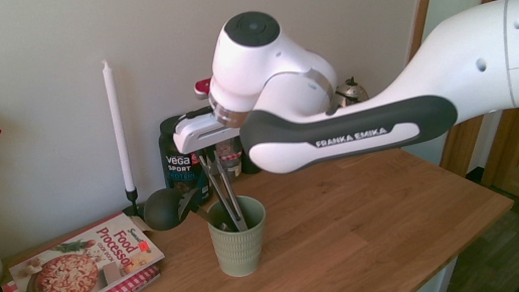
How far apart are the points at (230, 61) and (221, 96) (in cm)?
8.0
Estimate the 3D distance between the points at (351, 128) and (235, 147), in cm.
39.6
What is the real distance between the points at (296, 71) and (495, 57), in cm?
23.1
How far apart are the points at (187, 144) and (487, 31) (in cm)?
44.7
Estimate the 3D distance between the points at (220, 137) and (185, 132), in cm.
7.9
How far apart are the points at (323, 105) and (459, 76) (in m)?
0.183
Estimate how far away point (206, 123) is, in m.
0.638
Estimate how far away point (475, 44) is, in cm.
37.5
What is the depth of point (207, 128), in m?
0.645
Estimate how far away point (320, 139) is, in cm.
45.7
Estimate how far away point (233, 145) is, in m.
0.809
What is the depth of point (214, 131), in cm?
67.2
